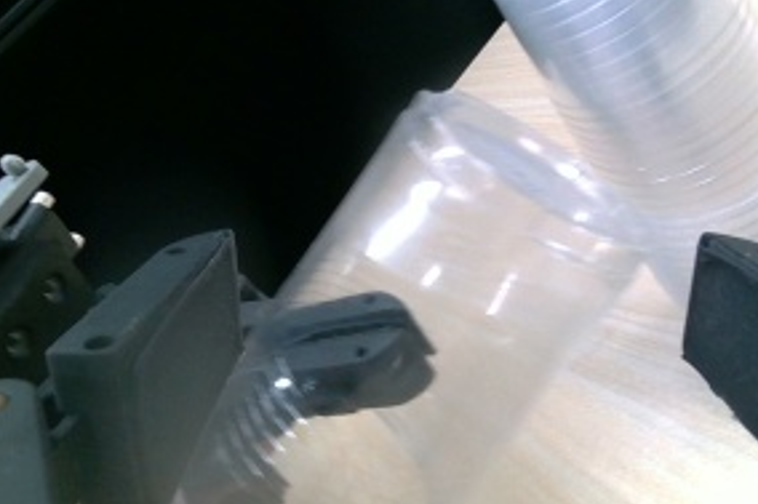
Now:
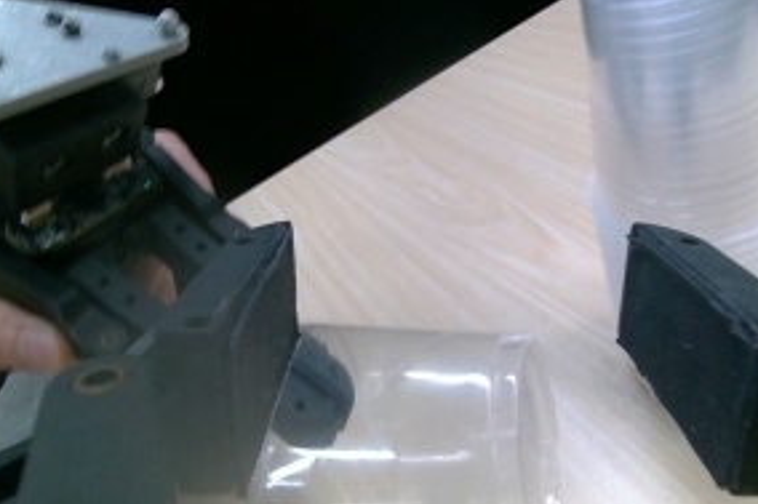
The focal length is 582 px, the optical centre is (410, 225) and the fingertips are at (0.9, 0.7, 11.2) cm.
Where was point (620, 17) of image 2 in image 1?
[541, 4]
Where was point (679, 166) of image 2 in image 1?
[673, 132]
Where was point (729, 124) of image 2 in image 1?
[708, 66]
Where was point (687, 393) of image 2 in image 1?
out of view
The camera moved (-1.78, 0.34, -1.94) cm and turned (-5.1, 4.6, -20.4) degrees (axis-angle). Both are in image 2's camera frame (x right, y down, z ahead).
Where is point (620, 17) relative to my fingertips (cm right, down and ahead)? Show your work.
In image 1: (541, 4)
Lens distortion: small
Corrected for the turn = (541, 4) rotated by (5.1, -4.6, 20.4) degrees = (576, 2)
Disparity in x = 576 - 620 = -44 px
Pixels from centre = 576 - 410 = 166 px
Depth = (focal length · move right - pixels from centre · move ahead) / disparity = (582 · (-1.78) - 166 · (-1.94)) / (-44) = (-1035.96 - (-322.04)) / (-44) = -713.92 / (-44) = 16.2 cm
Right of the camera = (x - centre x) · depth / focal length = (620 - 410) · 16.2 / 582 = 5.8 cm
Down from the camera = (y - centre y) · depth / focal length = (17 - 225) · 16.2 / 582 = -5.8 cm
From the fingertips = (right, down, depth) - fingertips = (5.8, -5.8, 16.2) - (0.9, 0.7, 11.2) = (4.9, -6.5, 5.0) cm
Would the fingertips close on that exact spot? no
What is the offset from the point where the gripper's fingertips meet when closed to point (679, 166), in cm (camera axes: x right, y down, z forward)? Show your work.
In image 1: (673, 132)
Lens distortion: small
Corrected for the turn = (673, 132) rotated by (5.1, -4.6, 20.4) degrees = (646, 171)
Disparity in x = 646 - 679 = -33 px
Pixels from centre = 646 - 410 = 236 px
Depth = (focal length · move right - pixels from centre · move ahead) / disparity = (582 · (-1.78) - 236 · (-1.94)) / (-33) = (-1035.96 - (-457.84)) / (-33) = -578.12 / (-33) = 17.5 cm
Right of the camera = (x - centre x) · depth / focal length = (679 - 410) · 17.5 / 582 = 8.1 cm
Down from the camera = (y - centre y) · depth / focal length = (166 - 225) · 17.5 / 582 = -1.8 cm
From the fingertips = (right, down, depth) - fingertips = (8.1, -1.8, 17.5) - (0.9, 0.7, 11.2) = (7.2, -2.5, 6.3) cm
Would the fingertips close on that exact spot? no
